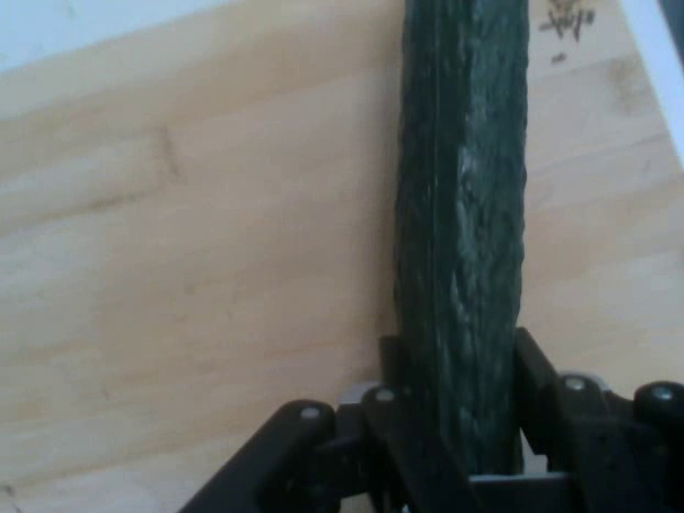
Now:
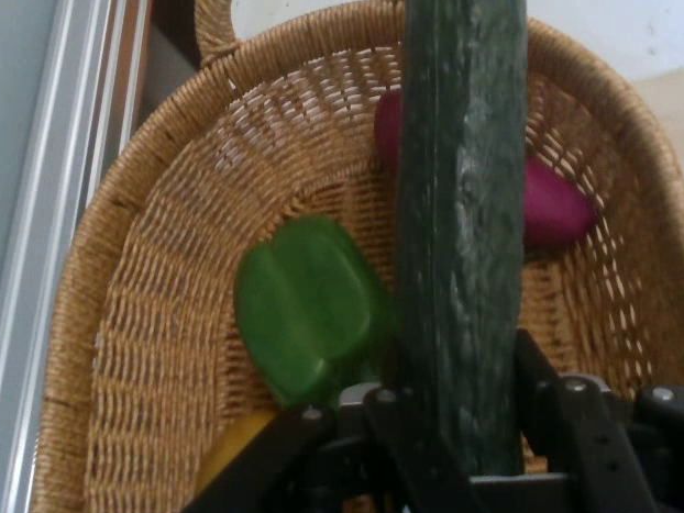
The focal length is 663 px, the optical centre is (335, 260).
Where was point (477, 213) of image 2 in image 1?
moved
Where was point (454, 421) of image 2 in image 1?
moved
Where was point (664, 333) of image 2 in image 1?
out of view
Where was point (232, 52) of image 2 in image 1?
out of view
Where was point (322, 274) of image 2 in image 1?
out of view
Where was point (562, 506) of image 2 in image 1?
on the gripper
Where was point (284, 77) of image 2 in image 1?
out of view
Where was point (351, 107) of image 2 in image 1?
out of view
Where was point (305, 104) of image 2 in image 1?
out of view
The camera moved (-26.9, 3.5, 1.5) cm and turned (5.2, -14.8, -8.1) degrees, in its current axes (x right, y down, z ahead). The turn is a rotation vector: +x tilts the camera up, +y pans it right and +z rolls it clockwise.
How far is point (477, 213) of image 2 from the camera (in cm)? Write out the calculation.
Same point in image 1: it moved, so can't triangulate
Estimated depth ≈ 15.9 cm
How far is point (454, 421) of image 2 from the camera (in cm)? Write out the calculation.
Same point in image 1: it moved, so can't triangulate
Estimated depth ≈ 15.5 cm
